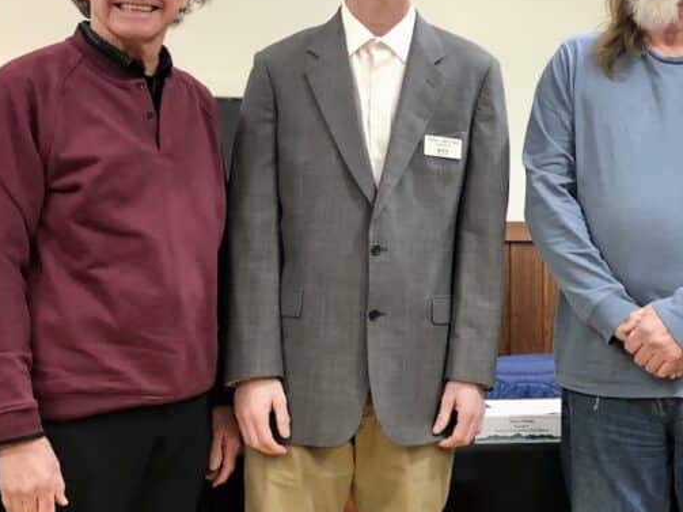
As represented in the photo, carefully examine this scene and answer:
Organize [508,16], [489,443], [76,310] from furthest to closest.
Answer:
[508,16] → [489,443] → [76,310]

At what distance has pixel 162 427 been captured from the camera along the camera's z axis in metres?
1.73

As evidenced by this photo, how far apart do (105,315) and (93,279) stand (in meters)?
0.07

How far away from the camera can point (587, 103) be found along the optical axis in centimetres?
189

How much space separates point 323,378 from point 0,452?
54 centimetres

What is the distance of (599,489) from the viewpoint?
1822mm

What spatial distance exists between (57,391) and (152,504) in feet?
0.86

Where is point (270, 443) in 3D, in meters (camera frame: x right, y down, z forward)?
(-0.12, 0.34, 1.81)

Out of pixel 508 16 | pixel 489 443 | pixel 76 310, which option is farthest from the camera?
pixel 508 16

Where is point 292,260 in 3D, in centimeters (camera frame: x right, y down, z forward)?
(-9, 1, 187)

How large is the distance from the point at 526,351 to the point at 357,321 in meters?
2.75

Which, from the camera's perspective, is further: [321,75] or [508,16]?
[508,16]

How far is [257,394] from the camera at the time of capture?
1820 mm

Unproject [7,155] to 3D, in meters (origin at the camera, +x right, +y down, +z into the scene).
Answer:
(-0.53, -0.16, 1.67)

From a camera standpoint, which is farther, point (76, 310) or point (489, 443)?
point (489, 443)

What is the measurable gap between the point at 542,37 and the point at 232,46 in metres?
1.49

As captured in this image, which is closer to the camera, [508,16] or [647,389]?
[647,389]

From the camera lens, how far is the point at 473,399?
6.00ft

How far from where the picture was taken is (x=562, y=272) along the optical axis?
1.83 metres

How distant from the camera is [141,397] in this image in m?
1.69

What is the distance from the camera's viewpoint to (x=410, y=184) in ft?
6.06

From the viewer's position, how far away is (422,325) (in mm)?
1841

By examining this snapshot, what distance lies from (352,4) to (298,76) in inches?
7.2
